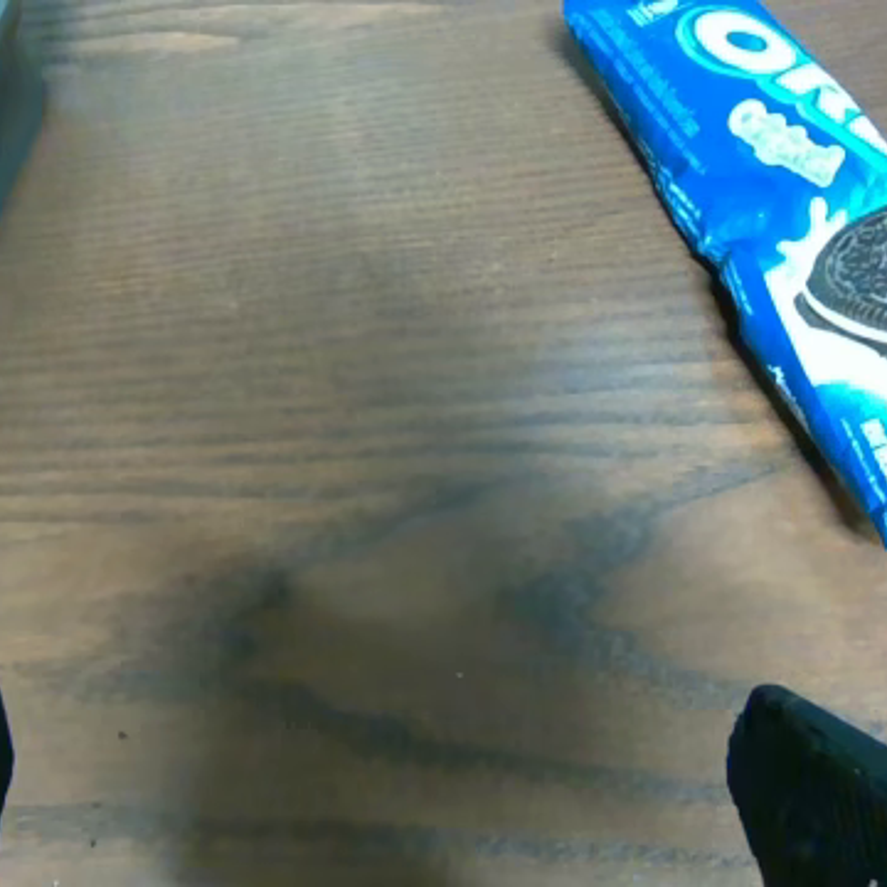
1. Lateral offset direction of the Oreo pack at 797,200 relative to the TCP: left or right?
a: right
b: left
a: right
2. Report the Oreo pack at 797,200's offset above or below the gripper's aim line in the gripper's own frame.
a: 4.0 cm down
b: 4.0 cm up
b: 4.0 cm up
3. the depth at the Oreo pack at 797,200?
a: 19.8 cm
b: 33.6 cm
c: 11.6 cm
a: 19.8 cm
